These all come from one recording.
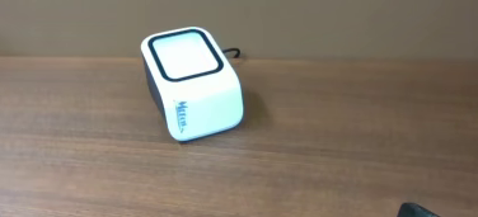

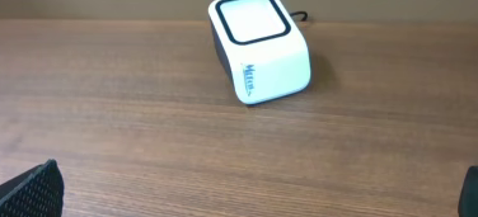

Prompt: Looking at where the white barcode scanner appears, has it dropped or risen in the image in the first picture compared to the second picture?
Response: dropped

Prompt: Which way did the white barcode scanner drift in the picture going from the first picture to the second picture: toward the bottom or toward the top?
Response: toward the top

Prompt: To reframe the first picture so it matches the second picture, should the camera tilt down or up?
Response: down

